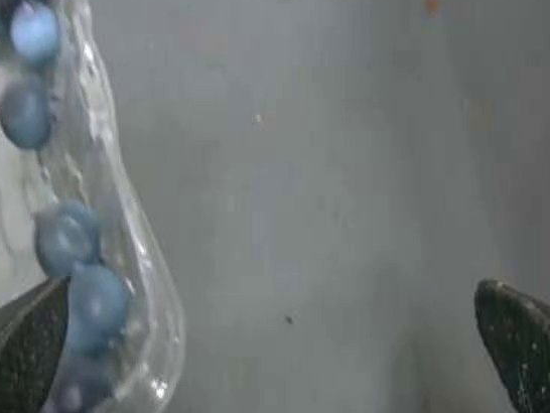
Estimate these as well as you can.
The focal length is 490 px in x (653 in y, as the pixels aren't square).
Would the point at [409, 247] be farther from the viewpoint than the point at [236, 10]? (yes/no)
No
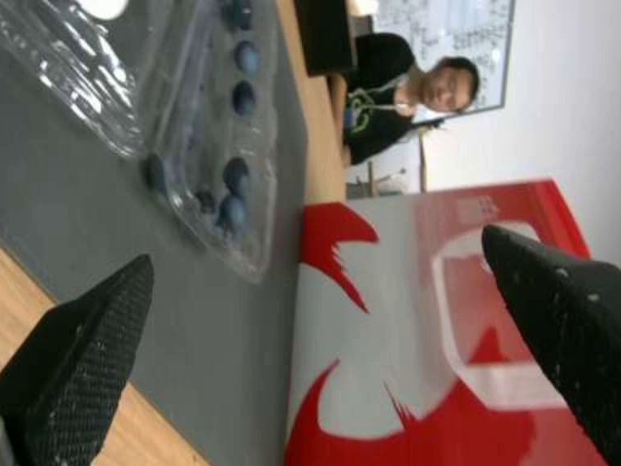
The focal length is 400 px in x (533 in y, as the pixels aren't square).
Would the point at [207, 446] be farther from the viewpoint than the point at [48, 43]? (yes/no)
Yes
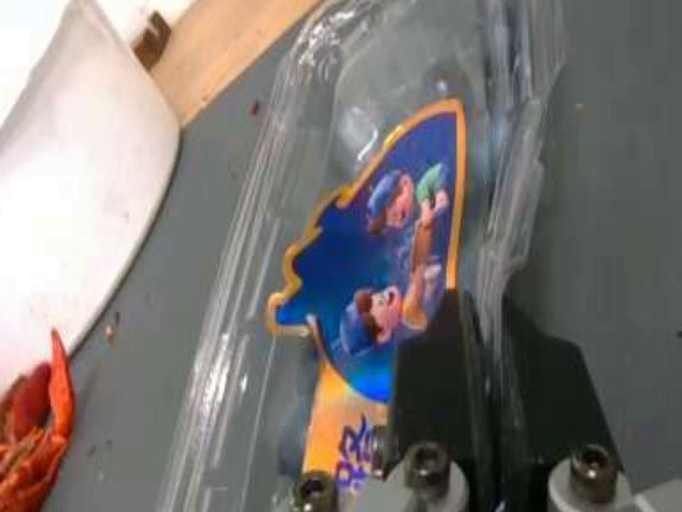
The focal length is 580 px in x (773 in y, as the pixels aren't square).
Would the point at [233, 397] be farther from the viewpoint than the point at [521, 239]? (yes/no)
Yes
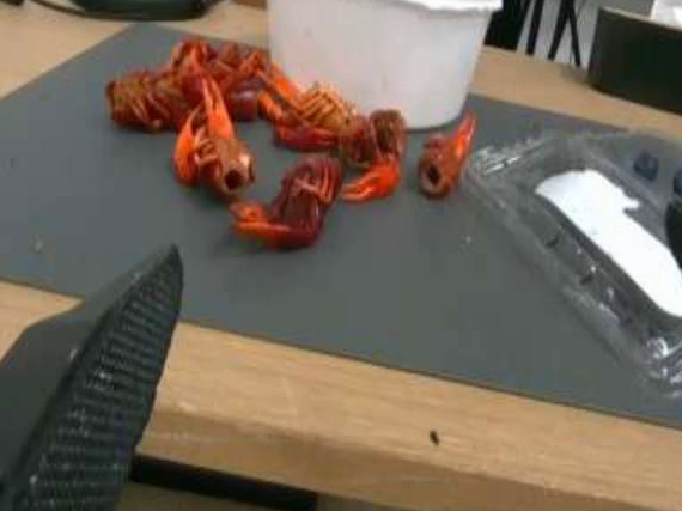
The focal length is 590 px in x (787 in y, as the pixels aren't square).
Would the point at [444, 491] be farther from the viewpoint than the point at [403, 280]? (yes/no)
No
